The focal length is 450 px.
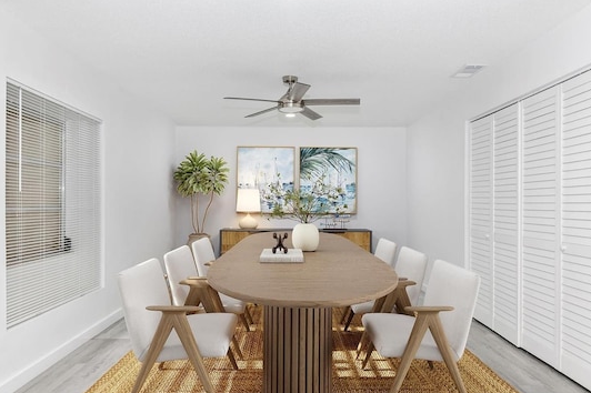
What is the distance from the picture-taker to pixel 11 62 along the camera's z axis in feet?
9.93

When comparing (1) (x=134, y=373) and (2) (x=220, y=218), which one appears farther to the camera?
(2) (x=220, y=218)

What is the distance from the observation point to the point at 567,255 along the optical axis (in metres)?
3.09

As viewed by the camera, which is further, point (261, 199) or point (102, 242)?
point (261, 199)

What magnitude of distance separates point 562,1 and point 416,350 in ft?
7.54

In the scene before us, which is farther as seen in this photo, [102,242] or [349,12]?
[102,242]

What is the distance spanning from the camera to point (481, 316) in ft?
14.6

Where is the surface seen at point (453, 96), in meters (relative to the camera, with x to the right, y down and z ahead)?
(1.83, -1.16, 5.13)

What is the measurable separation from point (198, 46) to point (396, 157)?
4605 mm

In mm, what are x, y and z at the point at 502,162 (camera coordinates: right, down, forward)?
(1888, -308, 4044)

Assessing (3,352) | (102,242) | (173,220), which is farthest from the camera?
(173,220)

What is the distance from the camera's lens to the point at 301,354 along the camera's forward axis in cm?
241

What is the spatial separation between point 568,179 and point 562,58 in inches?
33.3

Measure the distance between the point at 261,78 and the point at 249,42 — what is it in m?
0.97

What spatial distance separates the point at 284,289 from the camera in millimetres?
2141

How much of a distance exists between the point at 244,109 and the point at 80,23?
298cm

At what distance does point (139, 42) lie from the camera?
3510 millimetres

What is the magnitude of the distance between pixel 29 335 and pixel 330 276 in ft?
7.35

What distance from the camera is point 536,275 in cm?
347

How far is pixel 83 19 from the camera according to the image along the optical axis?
3.07 m

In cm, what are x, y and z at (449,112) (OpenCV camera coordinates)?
(185, -101, 534)

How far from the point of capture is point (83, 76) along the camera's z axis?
158 inches

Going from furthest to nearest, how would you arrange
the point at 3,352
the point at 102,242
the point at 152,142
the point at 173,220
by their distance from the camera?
the point at 173,220 → the point at 152,142 → the point at 102,242 → the point at 3,352
